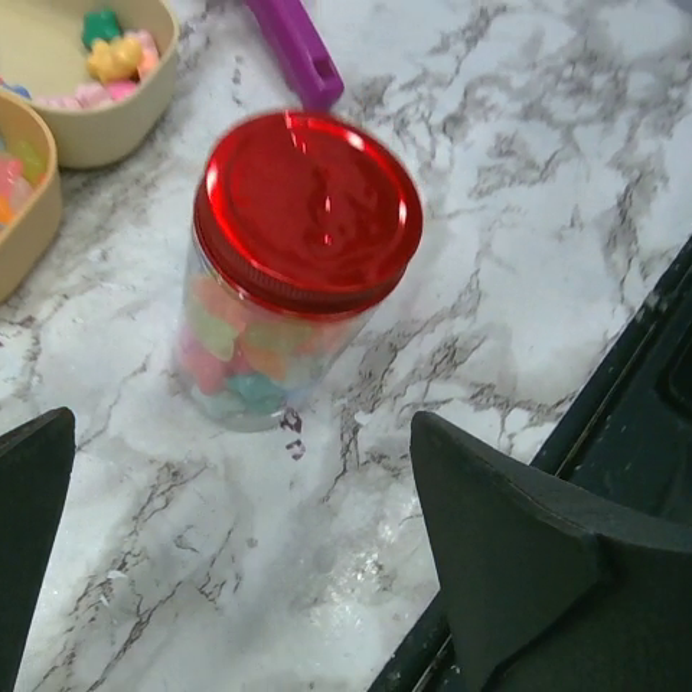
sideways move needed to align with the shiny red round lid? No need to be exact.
right: 18 mm
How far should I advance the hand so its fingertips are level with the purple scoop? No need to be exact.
266 mm
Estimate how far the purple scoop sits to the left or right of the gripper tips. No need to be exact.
right: 18 mm
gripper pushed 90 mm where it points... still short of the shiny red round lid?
no
